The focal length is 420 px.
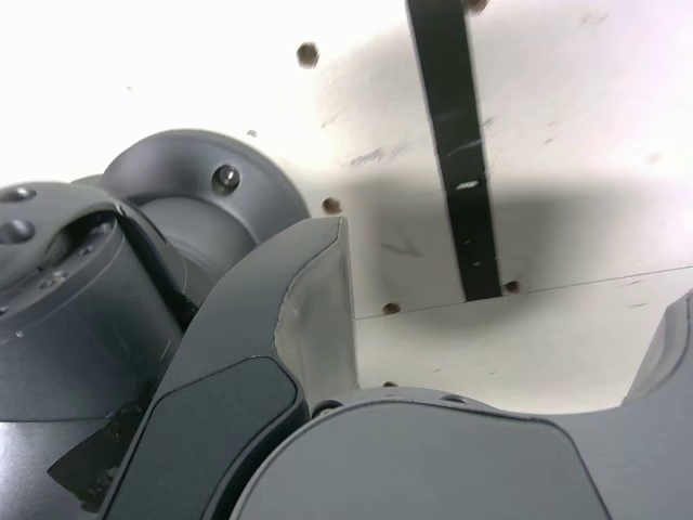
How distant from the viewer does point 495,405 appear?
27.6 cm

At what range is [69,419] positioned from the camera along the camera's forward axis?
0.100 m

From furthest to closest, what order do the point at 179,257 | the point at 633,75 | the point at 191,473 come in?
the point at 633,75, the point at 179,257, the point at 191,473

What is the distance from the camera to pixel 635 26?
150mm

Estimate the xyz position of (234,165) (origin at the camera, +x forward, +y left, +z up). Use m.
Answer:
(0.181, 0.047, 0.041)

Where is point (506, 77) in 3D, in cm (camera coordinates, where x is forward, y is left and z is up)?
(16.3, -6.3, 7.1)

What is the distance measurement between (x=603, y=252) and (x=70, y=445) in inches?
8.79

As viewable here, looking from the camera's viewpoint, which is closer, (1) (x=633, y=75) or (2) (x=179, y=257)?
(2) (x=179, y=257)

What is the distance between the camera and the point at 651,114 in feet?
0.546

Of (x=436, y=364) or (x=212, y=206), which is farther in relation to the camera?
(x=436, y=364)

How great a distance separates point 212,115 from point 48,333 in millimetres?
119

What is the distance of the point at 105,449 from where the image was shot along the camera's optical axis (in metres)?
0.105

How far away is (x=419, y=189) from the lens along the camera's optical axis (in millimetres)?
193

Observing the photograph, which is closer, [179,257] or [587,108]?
[179,257]

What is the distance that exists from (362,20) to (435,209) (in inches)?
3.39

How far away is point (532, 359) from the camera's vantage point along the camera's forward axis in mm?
249

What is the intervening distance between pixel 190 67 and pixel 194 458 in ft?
0.519

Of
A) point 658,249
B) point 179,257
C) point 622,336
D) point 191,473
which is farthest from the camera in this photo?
point 622,336

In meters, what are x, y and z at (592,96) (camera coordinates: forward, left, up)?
(0.165, -0.098, 0.064)

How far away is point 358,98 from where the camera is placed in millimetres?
172

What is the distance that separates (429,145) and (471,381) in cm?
15.7

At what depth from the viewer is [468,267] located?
8.48 inches

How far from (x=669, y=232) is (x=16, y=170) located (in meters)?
0.313
